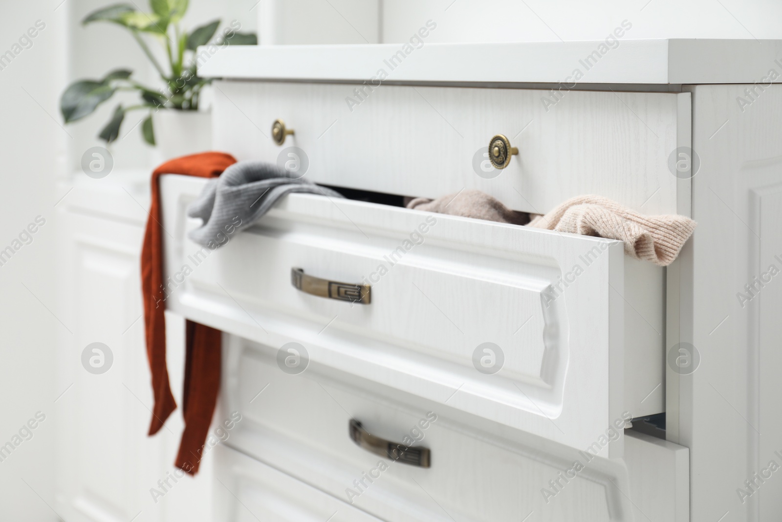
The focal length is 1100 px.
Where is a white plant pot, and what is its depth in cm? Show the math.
Pixel: (181, 133)
Edges: (155, 140), (211, 125)
Apparent span = √((211 − 155)² + (140 − 125)²) = 58 px
True span ≈ 11.1 cm
Depth = focal length × true span ÷ apparent span = 1100 × 11.1 ÷ 58 = 210.5 cm
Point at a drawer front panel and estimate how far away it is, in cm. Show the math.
Pixel: (464, 135)
Edges: (213, 124), (686, 143)
Apparent span = √((686 − 213)² + (143 − 124)²) = 473 px
True span ≈ 58.3 cm
Depth = focal length × true span ÷ apparent span = 1100 × 58.3 ÷ 473 = 135.6 cm
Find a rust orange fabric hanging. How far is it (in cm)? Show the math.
Pixel: (195, 332)
Edges: (174, 159), (186, 471)
Apparent span = √((186 − 174)² + (471 − 159)²) = 312 px
True span ≈ 48.0 cm
Depth = focal length × true span ÷ apparent span = 1100 × 48.0 ÷ 312 = 169.2 cm
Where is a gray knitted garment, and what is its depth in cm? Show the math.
Pixel: (242, 199)
Edges: (187, 235), (330, 189)
Apparent span = √((330 − 187)² + (235 − 189)²) = 150 px
True span ≈ 19.3 cm
Depth = focal length × true span ÷ apparent span = 1100 × 19.3 ÷ 150 = 141.5 cm
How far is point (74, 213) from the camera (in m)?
2.30
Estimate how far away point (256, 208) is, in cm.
141.2
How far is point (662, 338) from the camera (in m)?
1.19
